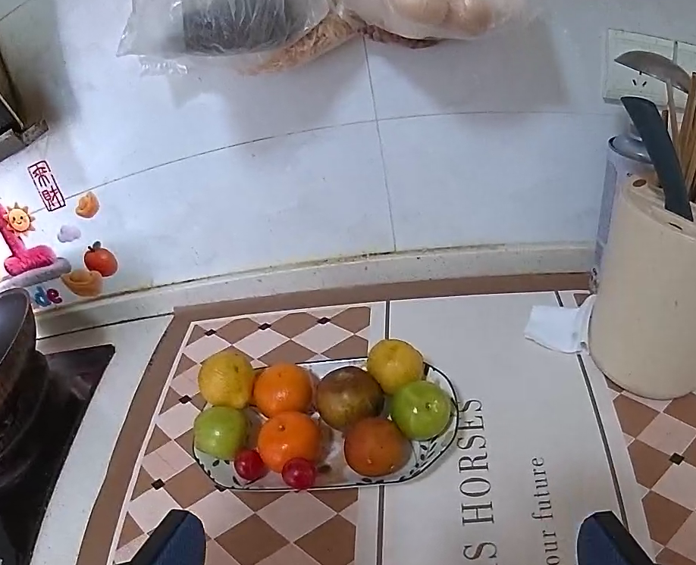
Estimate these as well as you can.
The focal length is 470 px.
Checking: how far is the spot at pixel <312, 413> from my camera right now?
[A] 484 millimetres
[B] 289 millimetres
[A]
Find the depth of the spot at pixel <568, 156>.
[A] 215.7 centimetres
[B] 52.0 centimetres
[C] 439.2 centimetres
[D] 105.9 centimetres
[B]
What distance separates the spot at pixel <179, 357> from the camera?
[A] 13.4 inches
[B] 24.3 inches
[B]
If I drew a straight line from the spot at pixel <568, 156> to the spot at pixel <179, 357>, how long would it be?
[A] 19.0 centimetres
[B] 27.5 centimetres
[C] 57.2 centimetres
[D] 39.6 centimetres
[C]
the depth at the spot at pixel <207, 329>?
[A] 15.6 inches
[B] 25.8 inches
[B]
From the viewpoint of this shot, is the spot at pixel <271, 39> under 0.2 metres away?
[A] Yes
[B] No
[B]
